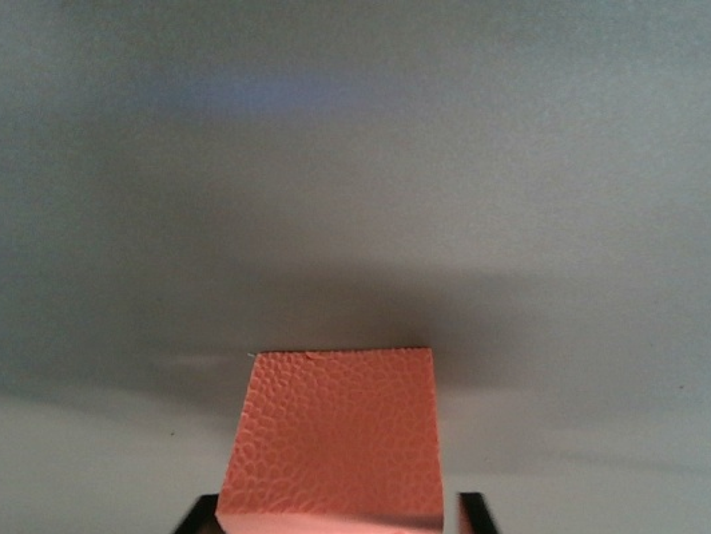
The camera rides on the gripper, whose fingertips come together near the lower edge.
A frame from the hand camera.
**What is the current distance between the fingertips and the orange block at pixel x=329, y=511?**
2.5cm

